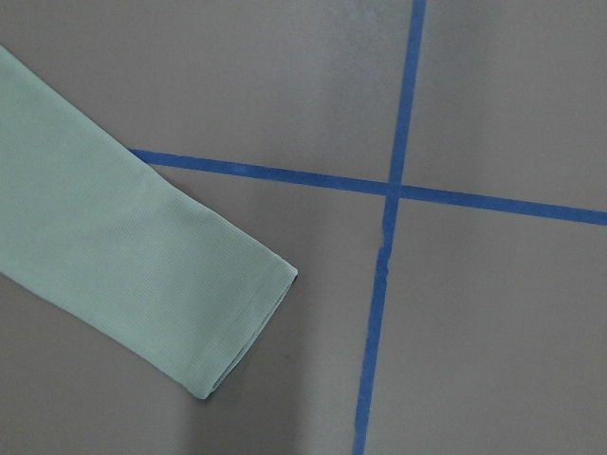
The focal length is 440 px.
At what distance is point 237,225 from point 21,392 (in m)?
0.22

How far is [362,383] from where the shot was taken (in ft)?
1.08

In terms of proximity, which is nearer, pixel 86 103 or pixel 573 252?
pixel 573 252

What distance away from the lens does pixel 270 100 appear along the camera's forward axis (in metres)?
0.34

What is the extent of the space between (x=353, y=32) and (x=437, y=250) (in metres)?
0.18

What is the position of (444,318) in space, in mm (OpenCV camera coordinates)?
(104, 69, 326)

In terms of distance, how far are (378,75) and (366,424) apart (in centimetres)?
26.4

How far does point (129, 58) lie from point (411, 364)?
32.6 centimetres

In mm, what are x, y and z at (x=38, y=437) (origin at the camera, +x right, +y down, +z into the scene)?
(-210, 167, 344)

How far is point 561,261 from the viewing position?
32.2 centimetres

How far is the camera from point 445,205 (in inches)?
12.99

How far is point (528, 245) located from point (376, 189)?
4.71 inches

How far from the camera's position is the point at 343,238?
33.4 cm

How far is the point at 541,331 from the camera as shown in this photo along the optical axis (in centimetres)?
32.1

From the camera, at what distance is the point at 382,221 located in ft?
1.09

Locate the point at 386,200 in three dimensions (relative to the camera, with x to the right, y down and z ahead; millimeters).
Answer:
(62, -19, 333)

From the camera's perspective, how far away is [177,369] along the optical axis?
1.102ft

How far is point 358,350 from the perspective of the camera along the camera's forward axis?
1.081ft

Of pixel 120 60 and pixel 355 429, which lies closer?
pixel 355 429

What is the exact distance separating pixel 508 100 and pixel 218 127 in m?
0.22
